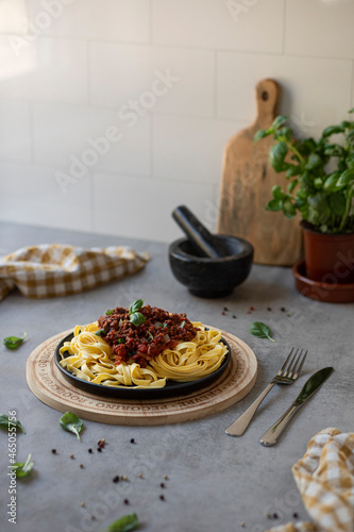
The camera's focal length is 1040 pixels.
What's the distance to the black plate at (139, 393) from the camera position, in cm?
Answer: Somewhere near 130.6 centimetres.
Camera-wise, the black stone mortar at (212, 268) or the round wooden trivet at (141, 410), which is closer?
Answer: It looks like the round wooden trivet is nearer.
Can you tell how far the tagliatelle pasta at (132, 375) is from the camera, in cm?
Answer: Maybe 131.9 centimetres.
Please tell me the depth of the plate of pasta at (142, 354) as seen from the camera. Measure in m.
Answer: That's 1.336 metres.
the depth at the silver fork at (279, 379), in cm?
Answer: About 139.0 centimetres.
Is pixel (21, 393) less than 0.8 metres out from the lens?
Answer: No.
